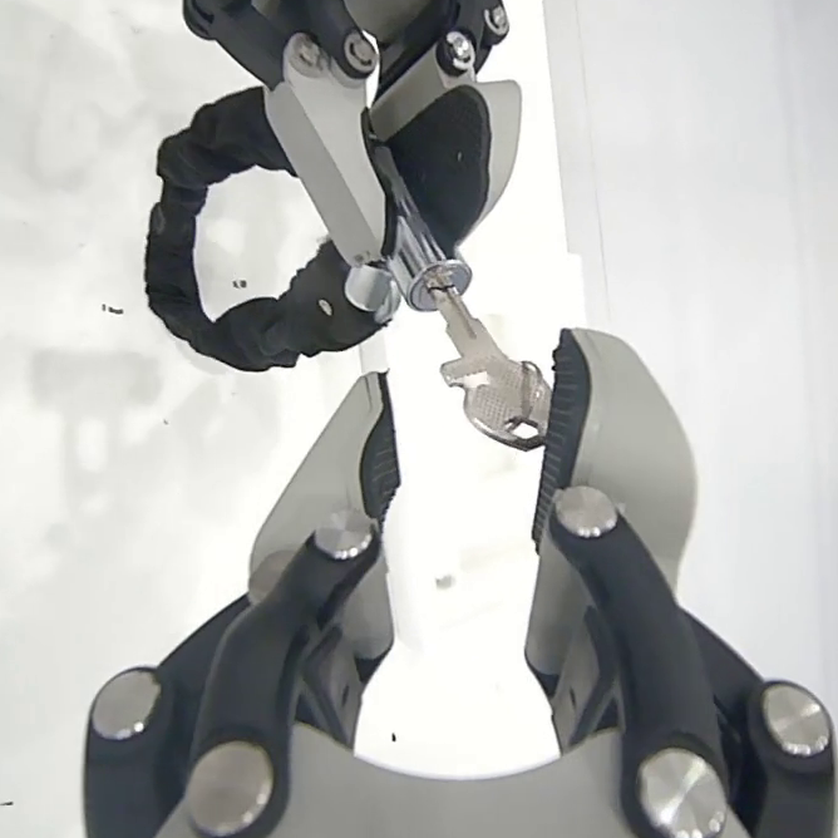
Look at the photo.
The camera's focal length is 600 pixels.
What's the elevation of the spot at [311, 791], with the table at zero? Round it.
0.38 meters

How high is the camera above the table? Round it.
0.44 meters

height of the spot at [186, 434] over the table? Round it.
0.00 meters

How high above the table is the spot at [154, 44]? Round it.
0.00 meters

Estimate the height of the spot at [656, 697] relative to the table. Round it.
0.40 meters

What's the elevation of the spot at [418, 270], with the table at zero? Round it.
0.30 meters

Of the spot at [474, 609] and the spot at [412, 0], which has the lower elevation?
the spot at [474, 609]

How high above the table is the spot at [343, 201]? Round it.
0.30 meters

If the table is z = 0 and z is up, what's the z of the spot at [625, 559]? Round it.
0.39 meters

